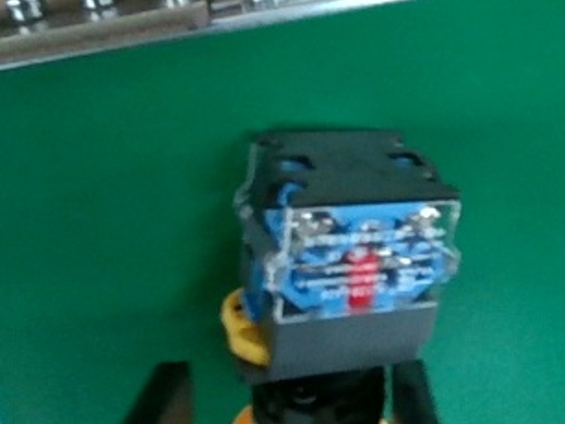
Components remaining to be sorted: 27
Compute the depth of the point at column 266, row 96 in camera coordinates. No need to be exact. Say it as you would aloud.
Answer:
fourteen centimetres
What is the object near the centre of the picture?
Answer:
It is a dark, block-shaped electrical component with a clear cover over blue and red parts.
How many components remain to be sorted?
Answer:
27 components
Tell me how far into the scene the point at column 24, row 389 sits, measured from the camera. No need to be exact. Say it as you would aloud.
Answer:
eighteen centimetres
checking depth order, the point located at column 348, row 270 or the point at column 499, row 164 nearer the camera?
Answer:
the point located at column 348, row 270
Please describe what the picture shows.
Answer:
The picture shows a dark, boxy electrical component with a clear front cover and a yellow part at its side, above a green surface, with part of a metallic object at the upper left.
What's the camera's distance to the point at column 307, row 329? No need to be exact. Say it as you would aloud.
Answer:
fourteen centimetres
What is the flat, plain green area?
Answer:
It is the surface beneath the other objects.
